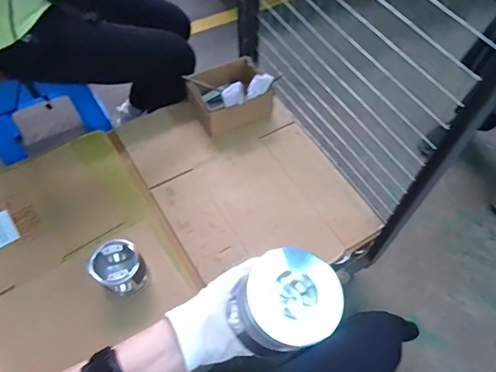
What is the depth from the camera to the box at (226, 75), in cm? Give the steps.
Edges: (198, 119), (273, 92)
Real span across the view ≈ 22.0 cm
Apparent span = √((273 − 198)² + (119 − 92)²) = 80 px
Focal length ≈ 370 px
Distance = focal length × real span / apparent span = 370 × 22.0 / 80 = 101.8 cm
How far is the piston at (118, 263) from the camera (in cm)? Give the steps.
Edges: (101, 244), (134, 292)
Real span across the view ≈ 12.6 cm
Apparent span = √((134 − 101)² + (292 − 244)²) = 58 px
Distance = focal length × real span / apparent span = 370 × 12.6 / 58 = 80.4 cm
